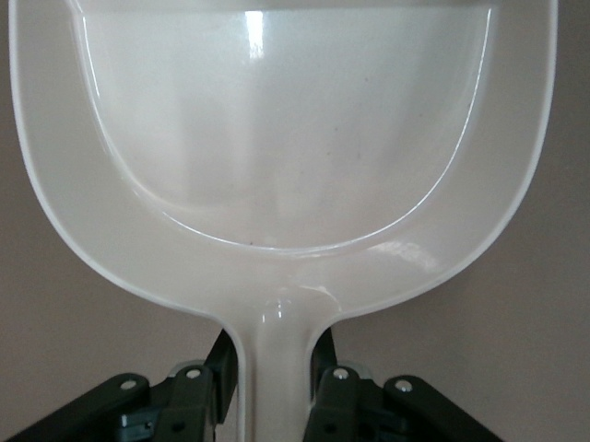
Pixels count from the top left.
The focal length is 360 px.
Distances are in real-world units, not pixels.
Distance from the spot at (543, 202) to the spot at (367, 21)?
13.5 centimetres
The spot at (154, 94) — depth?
19.5 centimetres
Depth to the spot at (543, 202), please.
19.3 centimetres
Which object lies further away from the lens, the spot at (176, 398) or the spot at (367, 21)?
the spot at (367, 21)
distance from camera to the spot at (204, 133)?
19.7 centimetres
